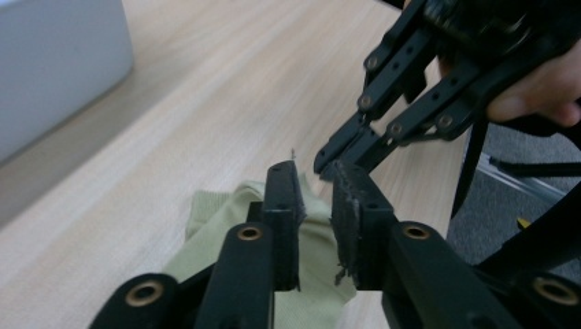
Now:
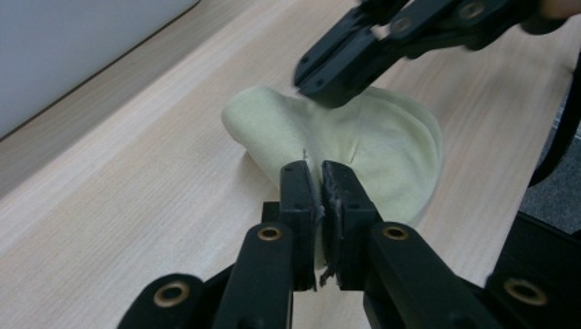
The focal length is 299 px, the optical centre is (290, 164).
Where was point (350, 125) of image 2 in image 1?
hidden
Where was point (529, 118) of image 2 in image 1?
[438, 192]
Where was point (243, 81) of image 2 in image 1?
[174, 170]
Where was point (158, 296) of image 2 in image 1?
on the gripper
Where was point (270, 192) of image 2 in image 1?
hidden
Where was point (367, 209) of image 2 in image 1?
on the gripper
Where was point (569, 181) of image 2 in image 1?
[471, 205]
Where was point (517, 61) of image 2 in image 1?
hidden
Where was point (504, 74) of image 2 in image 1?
[415, 151]
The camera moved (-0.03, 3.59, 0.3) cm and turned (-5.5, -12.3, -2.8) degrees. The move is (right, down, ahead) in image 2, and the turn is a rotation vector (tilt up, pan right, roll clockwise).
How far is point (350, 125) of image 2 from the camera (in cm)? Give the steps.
Match in image 1: hidden, so can't triangulate
Depth by eye ~ 13.6 cm
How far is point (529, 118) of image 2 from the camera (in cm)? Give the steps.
Match in image 1: (438, 192)
Lens distortion: small
Without the rotation = (438, 192) rotated by (5.5, 12.3, 2.8) degrees = (527, 175)
Parallax in y = 175 - 118 = 57 px
Pixels from centre = 175 - 164 = 11 px
Depth = (focal length * move down - pixels from centre * move ahead) / parallax = (299 * 3.59 - 11 * 0.3) / 57 = (1073.41 - 3.3) / 57 = 1070.11 / 57 = 18.8 cm
